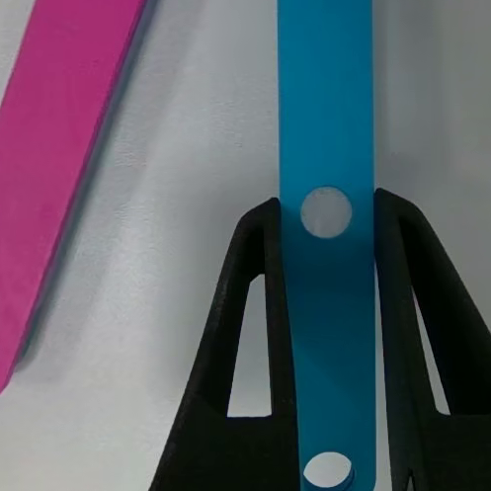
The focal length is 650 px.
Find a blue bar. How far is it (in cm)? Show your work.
Pixel: (325, 79)
Edge pixels: (282, 209), (373, 207)
Span in pixels = sqrt((373 - 282)^2 + (209 - 207)^2) = 91 px
True span: about 1.8 cm
Distance from the camera = focal length * true span / span in pixels = 650 * 1.8 / 91 = 12.9 cm
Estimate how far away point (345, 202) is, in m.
0.132
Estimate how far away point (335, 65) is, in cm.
12.6
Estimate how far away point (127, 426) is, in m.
0.154
